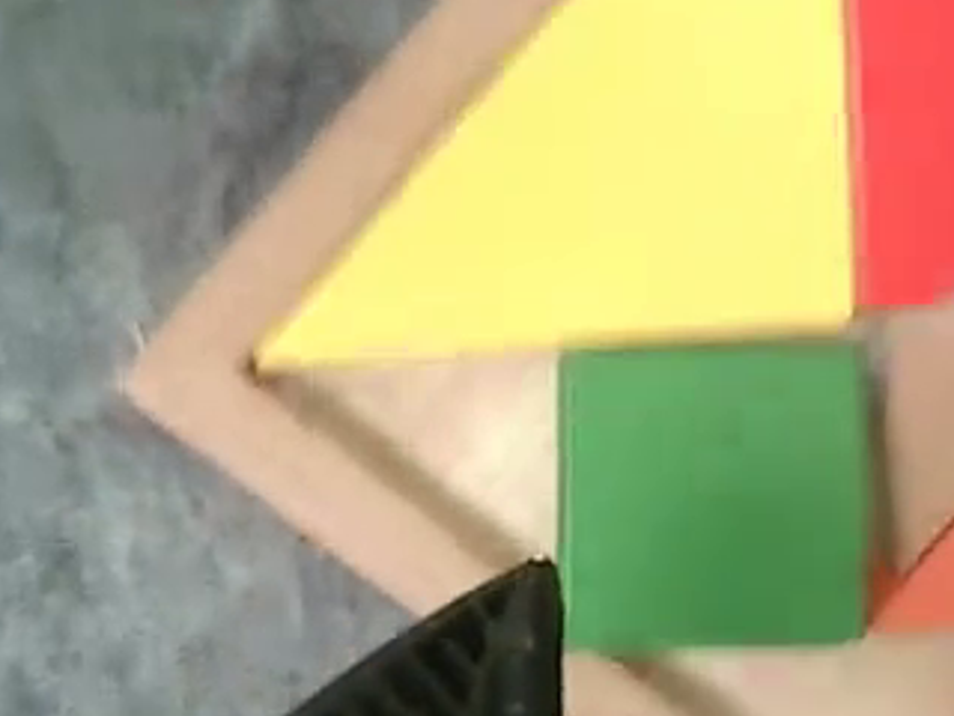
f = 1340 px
Tell me the width of the green square at (716, 460) in the real world.
A: 11.7 cm
B: 6.7 cm
C: 3.8 cm
Answer:
C: 3.8 cm
What's the depth of the green square at (716, 460) in this frame?
A: 16.5 cm
B: 35.7 cm
Answer:
A: 16.5 cm
How far from the camera would you say the yellow triangle at (642, 183) is?
A: 32.1 cm
B: 64.0 cm
C: 16.0 cm
D: 8.0 cm
Answer:
C: 16.0 cm
